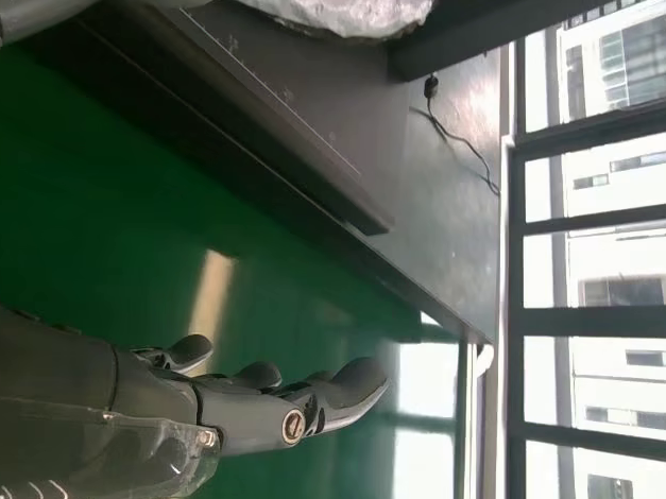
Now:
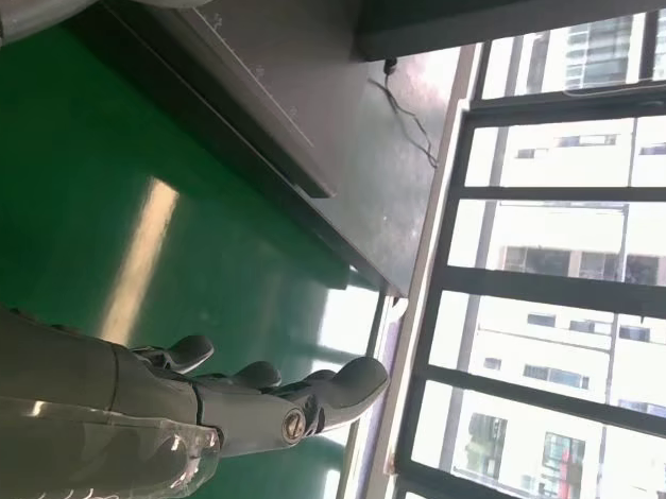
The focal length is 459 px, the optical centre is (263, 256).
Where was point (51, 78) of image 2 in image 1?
[64, 137]
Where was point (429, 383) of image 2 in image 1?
[529, 444]
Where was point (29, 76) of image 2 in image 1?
[40, 137]
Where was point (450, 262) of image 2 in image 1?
[526, 304]
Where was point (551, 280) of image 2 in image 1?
[647, 311]
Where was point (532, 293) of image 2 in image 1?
[627, 328]
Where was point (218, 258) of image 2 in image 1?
[270, 319]
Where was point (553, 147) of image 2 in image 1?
[613, 171]
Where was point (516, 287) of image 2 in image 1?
[607, 323]
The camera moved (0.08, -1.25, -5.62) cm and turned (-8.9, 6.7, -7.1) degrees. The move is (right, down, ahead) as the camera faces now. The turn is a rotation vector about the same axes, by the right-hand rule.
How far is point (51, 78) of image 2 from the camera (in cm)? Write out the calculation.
Same point in image 1: (64, 137)
Lens distortion: small
Without the rotation = (64, 137) rotated by (8.9, -6.7, 7.1) degrees = (5, 16)
Shift in y = 16 - 78 = -62 px
Pixels from centre = 16 - 256 = -240 px
Depth = (focal length * move down - pixels from centre * move ahead) / shift = (459 * (-1.25) - (-240) * (-5.62)) / (-62) = (-573.75 - 1348.8) / (-62) = -1922.55 / (-62) = 31.0 cm
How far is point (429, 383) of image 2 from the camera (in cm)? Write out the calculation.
Same point in image 1: (529, 444)
Lens distortion: small
Without the rotation = (529, 444) rotated by (8.9, -6.7, 7.1) degrees = (432, 382)
Shift in x = 432 - 429 = 3 px, too small to triangulate
Depth ≈ 290.0 cm
